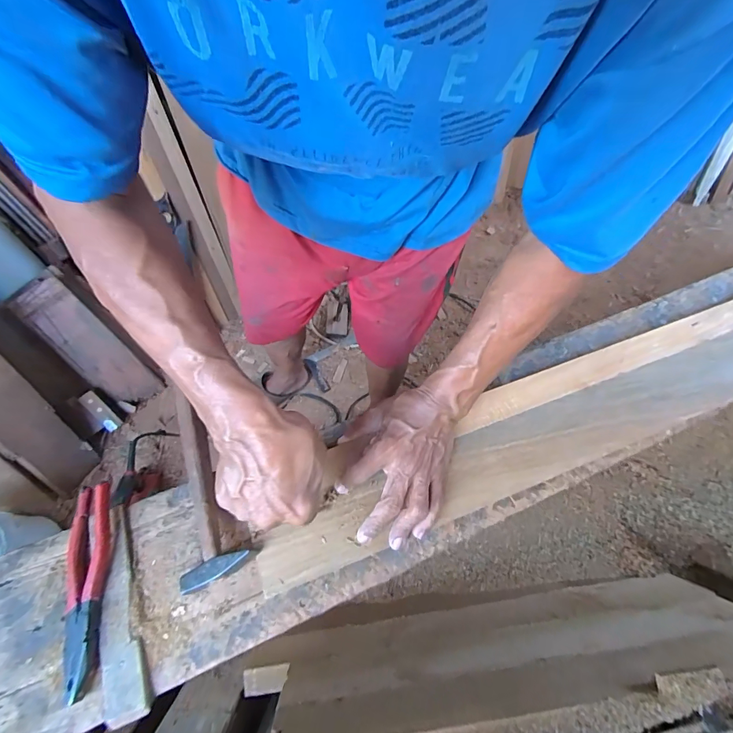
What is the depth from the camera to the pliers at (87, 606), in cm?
39.5
